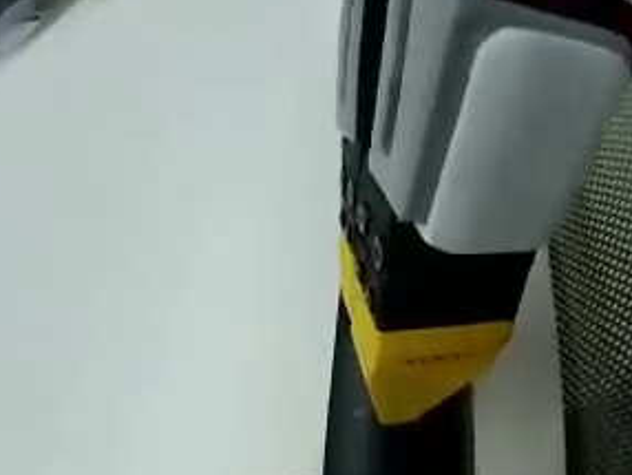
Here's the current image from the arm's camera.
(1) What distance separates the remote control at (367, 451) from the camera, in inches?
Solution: I'd estimate 4.4 inches.
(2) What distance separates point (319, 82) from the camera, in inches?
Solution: I'd estimate 9.5 inches.
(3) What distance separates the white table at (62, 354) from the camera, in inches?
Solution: I'd estimate 6.4 inches.
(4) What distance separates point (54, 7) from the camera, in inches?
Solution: I'd estimate 17.3 inches.
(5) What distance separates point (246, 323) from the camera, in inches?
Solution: I'd estimate 6.3 inches.
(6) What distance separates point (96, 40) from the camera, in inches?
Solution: I'd estimate 13.2 inches.
